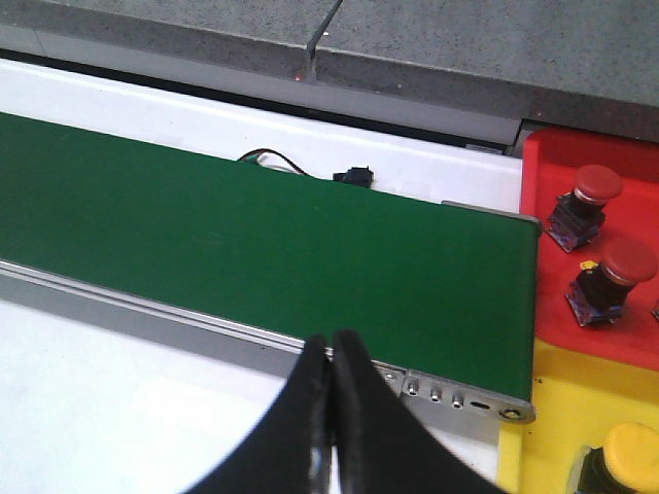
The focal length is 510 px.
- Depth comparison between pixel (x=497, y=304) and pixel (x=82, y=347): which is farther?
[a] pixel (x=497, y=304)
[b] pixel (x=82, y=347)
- [b]
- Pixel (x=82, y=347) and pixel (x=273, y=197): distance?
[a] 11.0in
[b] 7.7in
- [b]
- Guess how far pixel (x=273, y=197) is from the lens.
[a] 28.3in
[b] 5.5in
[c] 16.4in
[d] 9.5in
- [c]
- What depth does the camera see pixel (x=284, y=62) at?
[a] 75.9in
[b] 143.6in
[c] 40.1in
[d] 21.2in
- [d]
